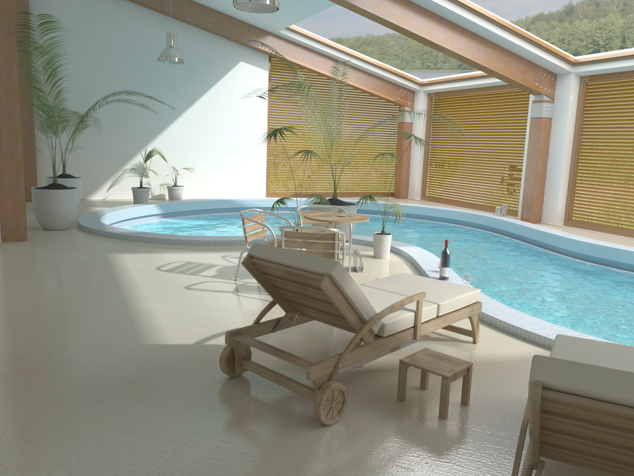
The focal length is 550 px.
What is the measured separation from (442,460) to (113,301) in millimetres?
3421

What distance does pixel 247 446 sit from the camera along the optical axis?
2688 mm

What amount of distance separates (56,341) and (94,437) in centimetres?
148

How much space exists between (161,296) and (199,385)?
2031 mm

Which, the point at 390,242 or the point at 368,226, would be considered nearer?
the point at 390,242

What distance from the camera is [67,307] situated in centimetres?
474

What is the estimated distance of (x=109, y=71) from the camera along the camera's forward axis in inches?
492

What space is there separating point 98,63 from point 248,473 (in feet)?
39.4

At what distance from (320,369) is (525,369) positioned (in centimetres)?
168

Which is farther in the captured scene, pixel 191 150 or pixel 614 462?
pixel 191 150

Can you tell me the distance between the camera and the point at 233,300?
5154 millimetres

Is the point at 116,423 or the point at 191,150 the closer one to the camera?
the point at 116,423

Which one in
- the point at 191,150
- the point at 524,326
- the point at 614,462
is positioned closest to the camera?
the point at 614,462

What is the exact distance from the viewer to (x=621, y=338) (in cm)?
528

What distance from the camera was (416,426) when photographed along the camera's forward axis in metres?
2.95

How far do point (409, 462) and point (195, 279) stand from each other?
3756mm

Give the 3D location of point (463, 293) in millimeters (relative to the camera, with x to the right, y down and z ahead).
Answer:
(1072, 406, 4020)

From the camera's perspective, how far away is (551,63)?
1066cm

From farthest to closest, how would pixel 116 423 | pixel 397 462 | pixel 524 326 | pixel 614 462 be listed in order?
pixel 524 326 > pixel 116 423 > pixel 397 462 > pixel 614 462

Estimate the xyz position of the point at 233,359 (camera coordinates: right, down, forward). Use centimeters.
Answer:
(-52, 76, 345)

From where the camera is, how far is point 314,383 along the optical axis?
9.53 ft

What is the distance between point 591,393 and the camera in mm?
1563

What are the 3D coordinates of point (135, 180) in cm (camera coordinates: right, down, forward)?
(-433, -137, 1313)
